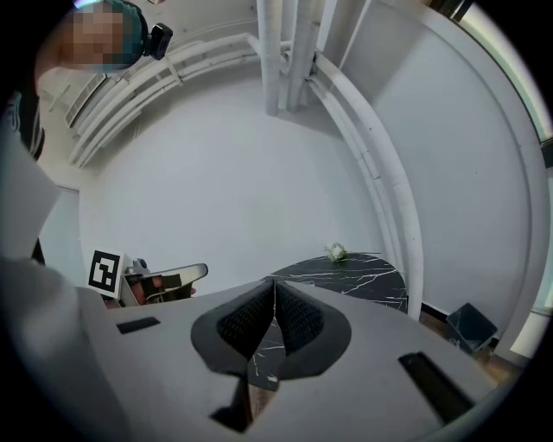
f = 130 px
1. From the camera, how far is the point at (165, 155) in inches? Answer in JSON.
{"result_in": 37.1}
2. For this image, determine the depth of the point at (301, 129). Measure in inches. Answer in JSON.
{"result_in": 38.6}
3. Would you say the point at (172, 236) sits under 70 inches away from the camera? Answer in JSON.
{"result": true}
